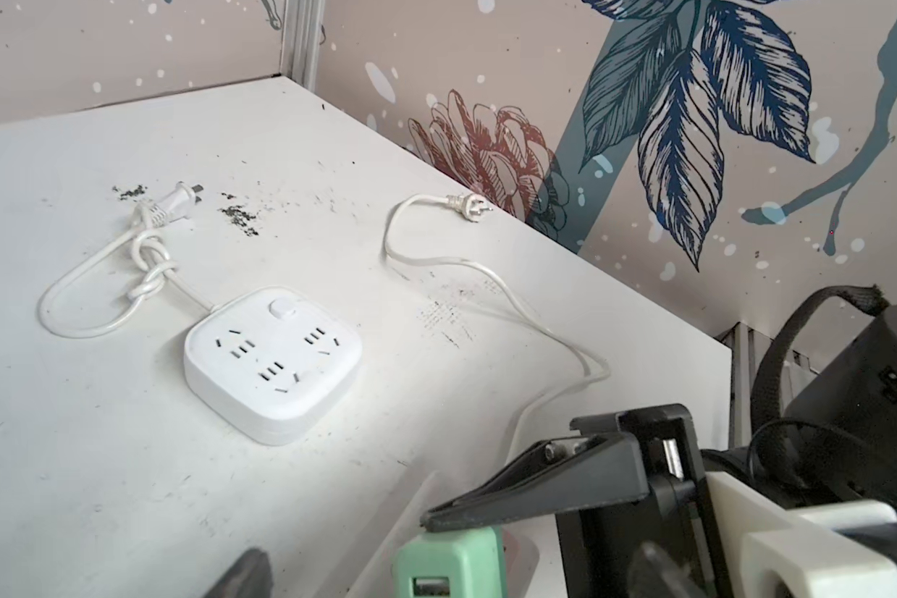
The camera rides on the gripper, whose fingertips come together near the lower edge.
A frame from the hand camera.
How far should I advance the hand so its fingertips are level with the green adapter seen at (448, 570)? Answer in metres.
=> 0.036
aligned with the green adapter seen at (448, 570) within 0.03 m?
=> No.
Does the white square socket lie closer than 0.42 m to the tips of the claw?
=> Yes.
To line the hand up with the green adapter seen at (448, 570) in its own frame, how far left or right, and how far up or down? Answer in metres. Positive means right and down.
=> [0.001, 0.051]
